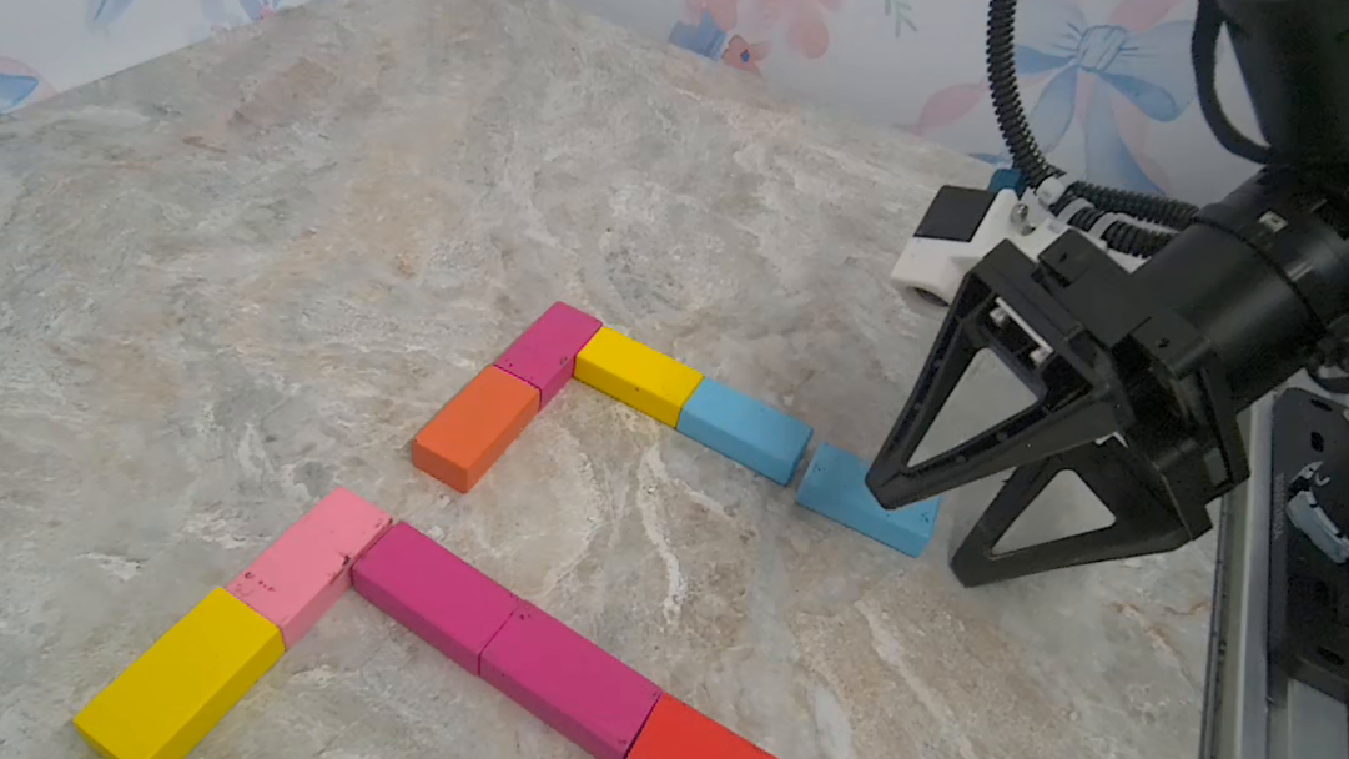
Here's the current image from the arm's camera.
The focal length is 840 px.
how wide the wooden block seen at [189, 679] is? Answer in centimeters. ~3.3 cm
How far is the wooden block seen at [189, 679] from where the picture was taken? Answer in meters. ~0.279 m
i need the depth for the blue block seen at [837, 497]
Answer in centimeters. ~37.0 cm
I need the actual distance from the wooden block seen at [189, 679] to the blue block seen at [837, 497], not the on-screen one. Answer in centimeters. ~26.5 cm
